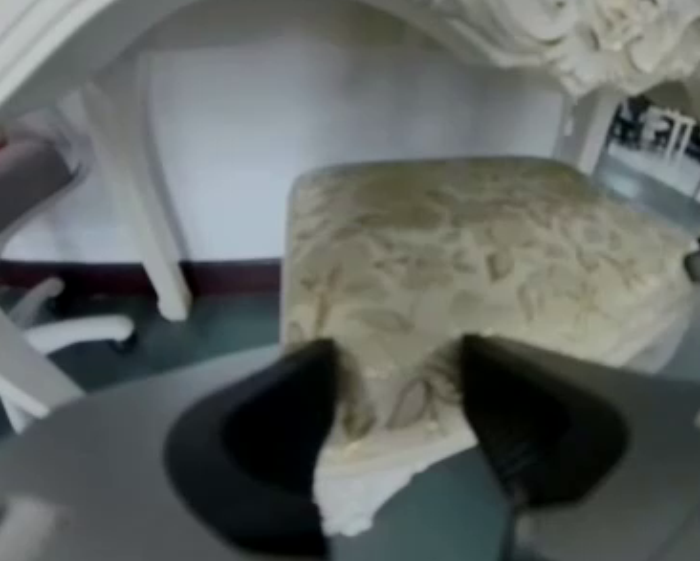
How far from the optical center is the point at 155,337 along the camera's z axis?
597 millimetres

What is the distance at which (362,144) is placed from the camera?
0.492 meters

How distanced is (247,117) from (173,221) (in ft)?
0.909

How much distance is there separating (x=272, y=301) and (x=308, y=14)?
0.587 metres

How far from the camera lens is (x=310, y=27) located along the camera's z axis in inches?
13.37

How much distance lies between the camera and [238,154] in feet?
1.580

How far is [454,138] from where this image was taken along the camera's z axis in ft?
1.631

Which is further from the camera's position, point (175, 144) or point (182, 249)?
point (182, 249)

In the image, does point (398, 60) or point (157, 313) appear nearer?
point (398, 60)

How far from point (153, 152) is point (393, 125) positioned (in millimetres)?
452

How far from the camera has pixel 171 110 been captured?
1.344ft

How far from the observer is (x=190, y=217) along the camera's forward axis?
561 mm

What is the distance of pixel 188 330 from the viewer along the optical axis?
24.32 inches

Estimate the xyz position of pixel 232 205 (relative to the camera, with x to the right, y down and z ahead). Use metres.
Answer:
(-0.239, -0.140, 0.554)

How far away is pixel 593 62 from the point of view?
2.89 inches

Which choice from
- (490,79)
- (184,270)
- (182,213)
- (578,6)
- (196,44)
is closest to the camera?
(578,6)

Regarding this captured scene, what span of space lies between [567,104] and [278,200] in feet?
2.206

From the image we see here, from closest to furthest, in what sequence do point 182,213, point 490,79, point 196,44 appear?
1. point 196,44
2. point 490,79
3. point 182,213

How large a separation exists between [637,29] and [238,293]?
0.767 metres

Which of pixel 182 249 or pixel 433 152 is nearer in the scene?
pixel 433 152

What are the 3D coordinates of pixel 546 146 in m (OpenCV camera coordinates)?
(0.458, -0.294, 0.525)

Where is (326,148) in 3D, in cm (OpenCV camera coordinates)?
(-4.9, -23.8, 49.1)

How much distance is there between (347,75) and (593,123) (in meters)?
0.518
